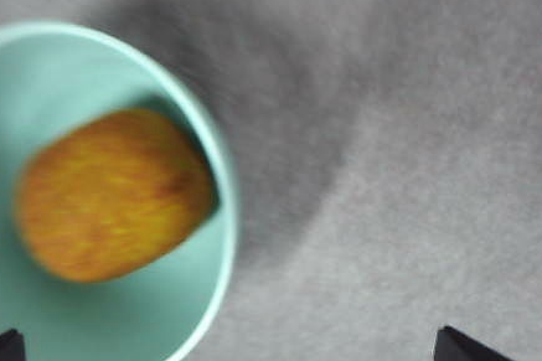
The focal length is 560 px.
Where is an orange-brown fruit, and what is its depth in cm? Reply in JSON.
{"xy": [118, 191], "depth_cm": 18.6}
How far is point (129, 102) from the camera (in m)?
0.212
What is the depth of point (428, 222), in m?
0.199
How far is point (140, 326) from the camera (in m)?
0.208
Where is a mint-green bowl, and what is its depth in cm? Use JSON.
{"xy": [22, 83], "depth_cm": 19.9}
